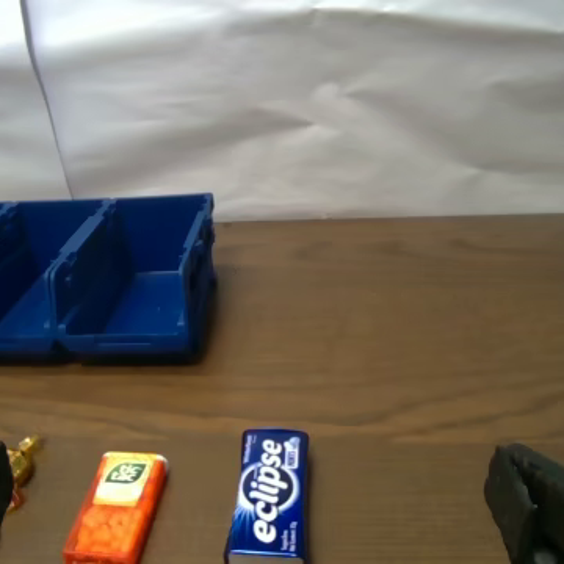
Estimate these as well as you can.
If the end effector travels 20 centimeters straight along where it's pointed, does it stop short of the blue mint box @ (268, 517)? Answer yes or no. no
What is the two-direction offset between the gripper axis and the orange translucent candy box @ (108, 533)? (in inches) Aligning the claw with the orange translucent candy box @ (108, 533) in the end effector's frame takes 2.9 inches to the left and 6.1 inches down.
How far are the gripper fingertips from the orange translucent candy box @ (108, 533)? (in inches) The fingertips are 7.7 inches from the orange translucent candy box @ (108, 533).
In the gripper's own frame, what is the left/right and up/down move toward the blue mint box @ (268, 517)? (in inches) The in-plane displacement from the gripper axis to the blue mint box @ (268, 517) amounts to 0.2 inches to the right and 5.3 inches down.
